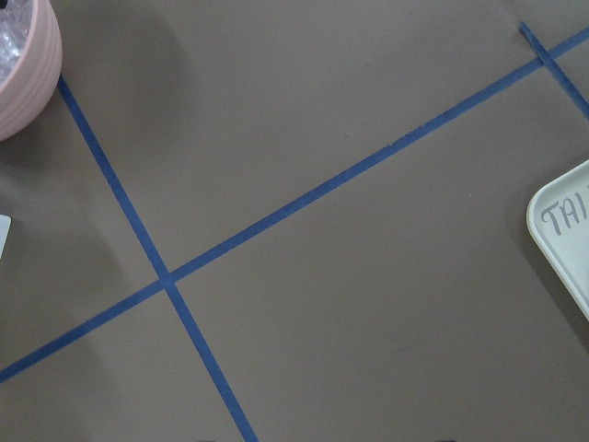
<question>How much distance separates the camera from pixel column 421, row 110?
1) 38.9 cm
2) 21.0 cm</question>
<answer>1</answer>
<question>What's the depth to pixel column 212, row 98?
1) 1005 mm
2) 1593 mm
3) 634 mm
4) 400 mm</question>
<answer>4</answer>
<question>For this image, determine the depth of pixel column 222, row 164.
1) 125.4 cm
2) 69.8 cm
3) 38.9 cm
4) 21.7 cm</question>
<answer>3</answer>
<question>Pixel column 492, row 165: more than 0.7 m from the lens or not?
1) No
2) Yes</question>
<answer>1</answer>
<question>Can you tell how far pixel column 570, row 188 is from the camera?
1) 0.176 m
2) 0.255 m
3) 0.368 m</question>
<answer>3</answer>
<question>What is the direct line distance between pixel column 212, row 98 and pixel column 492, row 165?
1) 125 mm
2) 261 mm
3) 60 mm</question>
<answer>2</answer>
